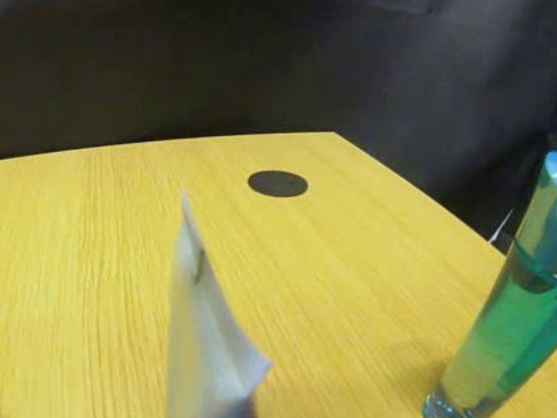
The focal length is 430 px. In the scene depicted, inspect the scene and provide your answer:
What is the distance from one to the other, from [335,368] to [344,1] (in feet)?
1.348

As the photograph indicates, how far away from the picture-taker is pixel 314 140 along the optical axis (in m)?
0.465

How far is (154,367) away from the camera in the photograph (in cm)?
17.9

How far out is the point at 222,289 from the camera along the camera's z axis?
23.5 centimetres

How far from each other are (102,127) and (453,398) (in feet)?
1.280

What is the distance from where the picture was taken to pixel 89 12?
0.321 meters

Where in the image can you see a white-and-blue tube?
[209,377]

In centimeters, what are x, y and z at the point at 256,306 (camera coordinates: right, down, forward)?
(-1.2, 6.1, 22.6)

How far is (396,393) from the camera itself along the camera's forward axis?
181mm

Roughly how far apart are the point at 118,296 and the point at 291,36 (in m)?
0.343

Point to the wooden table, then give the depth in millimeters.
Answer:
(70, 265), 235 millimeters

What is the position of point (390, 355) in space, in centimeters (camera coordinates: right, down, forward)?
(6.1, 8.5, 20.4)

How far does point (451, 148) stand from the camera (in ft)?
1.760

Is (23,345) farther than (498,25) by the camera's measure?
No

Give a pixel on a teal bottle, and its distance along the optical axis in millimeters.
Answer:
(536, 298), 112 millimeters

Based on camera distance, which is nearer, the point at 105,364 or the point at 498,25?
the point at 105,364

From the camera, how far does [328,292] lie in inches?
9.56

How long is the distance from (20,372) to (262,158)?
0.307m

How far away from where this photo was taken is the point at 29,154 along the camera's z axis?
14.47 inches

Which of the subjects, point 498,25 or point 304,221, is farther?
point 498,25
